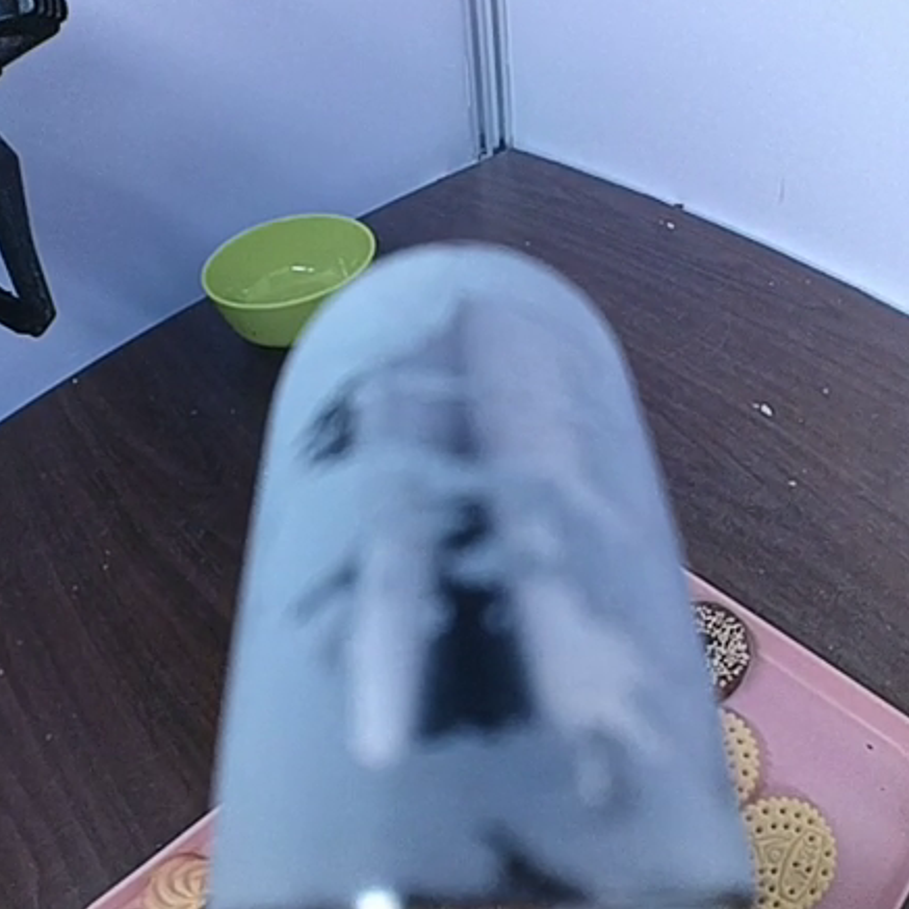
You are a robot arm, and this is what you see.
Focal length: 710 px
Q1. Which border of the image, right or left, is nearer to the green bowl near (267, 279)?
A1. left

Q2. Could the gripper sweep through the whole left half of the photo and hit the green bowl near (267, 279)?
A2. yes

